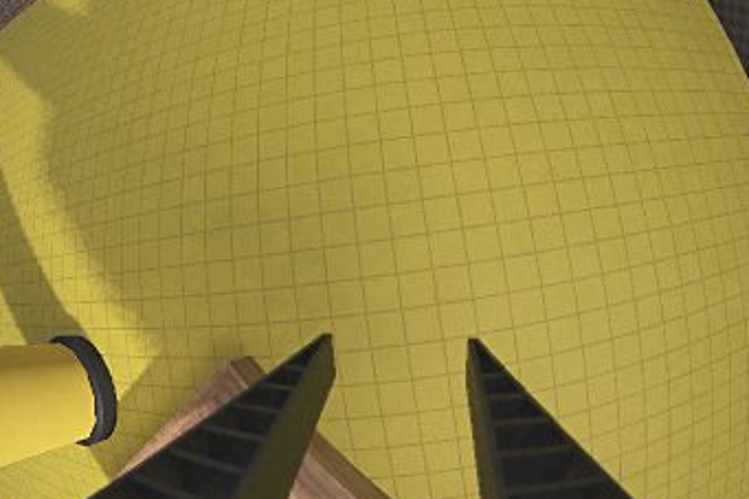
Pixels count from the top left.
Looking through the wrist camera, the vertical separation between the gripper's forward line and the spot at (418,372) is 5.6 centimetres down.
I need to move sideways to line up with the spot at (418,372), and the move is 0.3 centimetres right.
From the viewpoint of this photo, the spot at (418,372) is 20.1 centimetres away.
